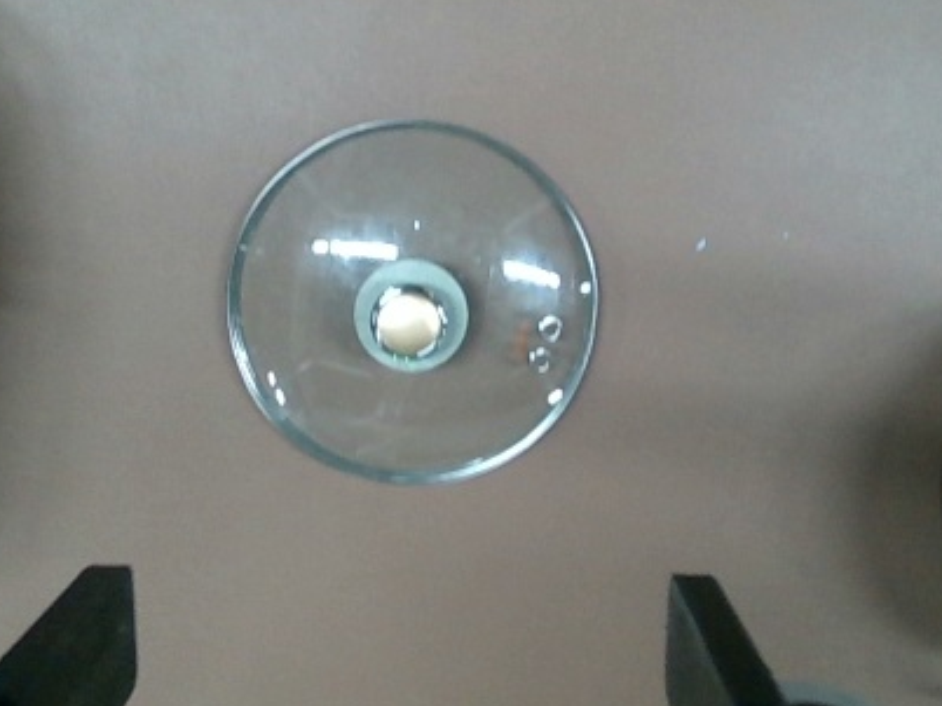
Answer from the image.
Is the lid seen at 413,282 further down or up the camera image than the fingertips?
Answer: up
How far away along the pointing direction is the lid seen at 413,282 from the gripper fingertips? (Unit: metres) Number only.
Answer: 0.380
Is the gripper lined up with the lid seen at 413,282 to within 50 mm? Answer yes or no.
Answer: yes
